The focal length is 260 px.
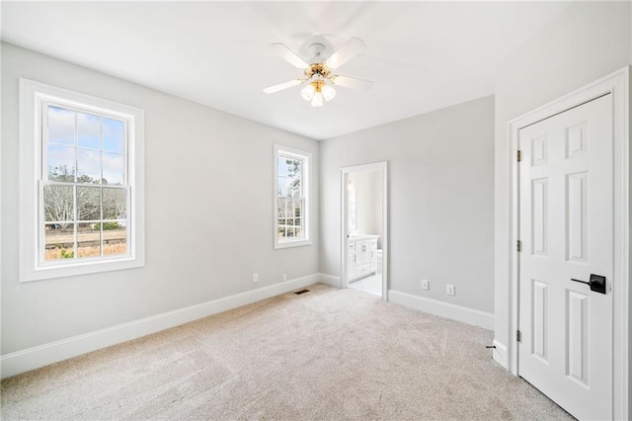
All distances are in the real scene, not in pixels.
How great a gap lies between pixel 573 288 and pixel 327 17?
251cm

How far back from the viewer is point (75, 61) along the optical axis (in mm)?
2420

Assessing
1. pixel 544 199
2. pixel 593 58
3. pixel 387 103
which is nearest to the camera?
pixel 593 58

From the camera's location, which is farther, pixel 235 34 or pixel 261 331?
pixel 261 331

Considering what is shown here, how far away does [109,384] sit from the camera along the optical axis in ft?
6.77

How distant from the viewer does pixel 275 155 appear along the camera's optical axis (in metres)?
4.32

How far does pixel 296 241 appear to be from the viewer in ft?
15.4

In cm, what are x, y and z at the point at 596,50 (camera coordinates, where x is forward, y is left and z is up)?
(158, -173, 98)

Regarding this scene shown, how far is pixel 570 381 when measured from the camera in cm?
173

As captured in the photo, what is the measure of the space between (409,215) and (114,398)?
3692 millimetres

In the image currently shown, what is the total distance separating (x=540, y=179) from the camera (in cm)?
198

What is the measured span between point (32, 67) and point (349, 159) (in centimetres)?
390

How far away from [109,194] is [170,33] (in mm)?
1774

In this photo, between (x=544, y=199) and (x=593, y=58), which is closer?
(x=593, y=58)

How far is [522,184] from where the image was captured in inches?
84.5

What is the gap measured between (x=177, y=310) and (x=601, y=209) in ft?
13.0

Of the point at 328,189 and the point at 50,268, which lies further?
the point at 328,189

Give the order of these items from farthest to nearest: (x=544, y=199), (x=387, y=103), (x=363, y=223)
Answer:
(x=363, y=223) > (x=387, y=103) > (x=544, y=199)

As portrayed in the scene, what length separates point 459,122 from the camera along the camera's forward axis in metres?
3.32

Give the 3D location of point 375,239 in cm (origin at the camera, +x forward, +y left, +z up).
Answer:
(582, -135, -66)

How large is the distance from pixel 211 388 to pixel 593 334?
265cm

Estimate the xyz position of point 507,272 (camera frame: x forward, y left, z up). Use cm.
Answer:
(229, -170, -55)

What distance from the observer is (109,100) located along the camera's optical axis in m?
2.66
